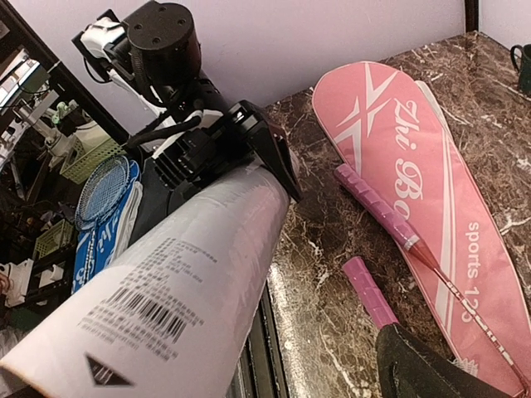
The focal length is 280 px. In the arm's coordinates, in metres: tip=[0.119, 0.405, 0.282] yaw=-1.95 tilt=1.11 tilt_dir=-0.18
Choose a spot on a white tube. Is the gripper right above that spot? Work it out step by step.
White tube: pixel (205, 259)
Going straight down, the gripper lands at: (258, 343)
Gap right in the image ≈ -0.013 m
Gap up in the image ≈ 0.029 m
Image right, in the arm's axes = (cos(yaw), sin(yaw)) = (cos(-1.95), sin(-1.95)) = (-0.370, -0.929)
Image up, in the arm's axes = (-sin(yaw), cos(yaw)) = (0.929, -0.370)
Move = gap right · image right + gap up · image up = -0.013 · (-0.370, -0.929) + 0.029 · (0.929, -0.370) = (0.032, 0.001) m
Goal = tip + move = (0.119, 0.405) + (0.032, 0.001) = (0.151, 0.406) m
Distance to move = √(0.032² + 0.001²) = 0.032 m
Lined up (within 0.02 m)? 0.032 ≥ 0.02, so no
